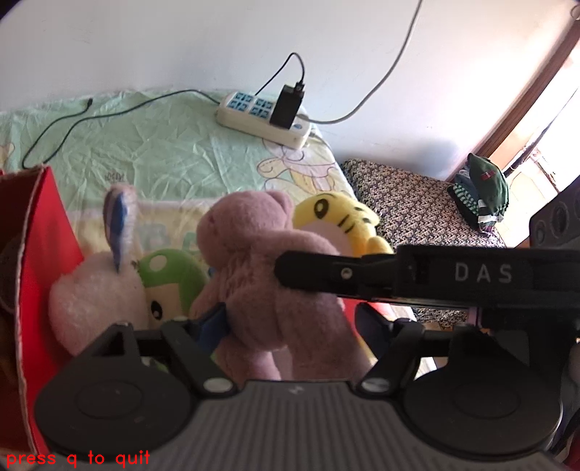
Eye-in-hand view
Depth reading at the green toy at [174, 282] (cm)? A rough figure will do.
18
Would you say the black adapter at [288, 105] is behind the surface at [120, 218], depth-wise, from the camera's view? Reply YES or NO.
YES.
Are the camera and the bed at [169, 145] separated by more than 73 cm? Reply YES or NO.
NO.
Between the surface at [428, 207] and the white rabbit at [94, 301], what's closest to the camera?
white rabbit at [94, 301]
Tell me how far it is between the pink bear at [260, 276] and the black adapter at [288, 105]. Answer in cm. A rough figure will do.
35
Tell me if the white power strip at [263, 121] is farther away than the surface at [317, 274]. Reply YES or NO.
YES.
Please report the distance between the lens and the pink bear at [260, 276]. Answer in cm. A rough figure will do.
13
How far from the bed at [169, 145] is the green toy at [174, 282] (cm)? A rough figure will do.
27
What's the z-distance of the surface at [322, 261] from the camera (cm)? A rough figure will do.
11
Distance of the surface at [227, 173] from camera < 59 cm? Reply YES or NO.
YES.
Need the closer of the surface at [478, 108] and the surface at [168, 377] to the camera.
surface at [168, 377]
